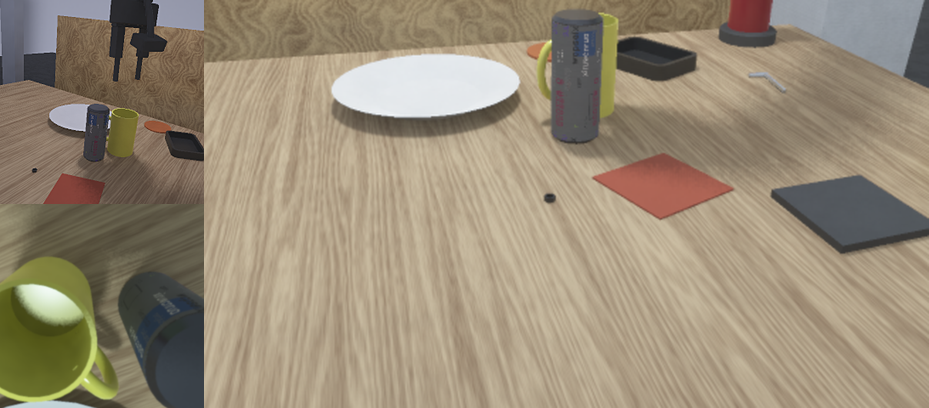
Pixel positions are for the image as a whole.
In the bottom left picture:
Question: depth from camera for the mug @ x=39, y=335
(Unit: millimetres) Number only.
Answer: 286

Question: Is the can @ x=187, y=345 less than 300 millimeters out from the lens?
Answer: Yep.

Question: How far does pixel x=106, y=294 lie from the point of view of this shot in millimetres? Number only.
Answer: 286

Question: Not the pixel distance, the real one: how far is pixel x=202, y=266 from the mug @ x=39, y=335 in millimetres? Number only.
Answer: 145

